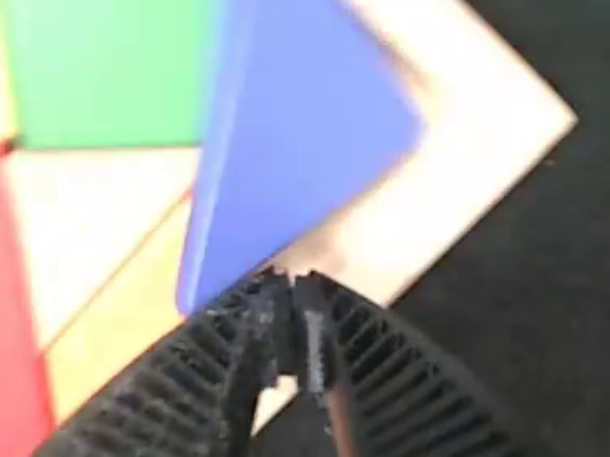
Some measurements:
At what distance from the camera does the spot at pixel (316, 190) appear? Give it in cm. 12.1 cm
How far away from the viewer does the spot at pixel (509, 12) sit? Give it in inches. 4.8 in
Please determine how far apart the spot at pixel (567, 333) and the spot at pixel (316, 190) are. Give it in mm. 56 mm
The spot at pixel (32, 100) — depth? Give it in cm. 12.2 cm
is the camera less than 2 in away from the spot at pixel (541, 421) no
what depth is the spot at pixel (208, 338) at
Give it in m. 0.114 m
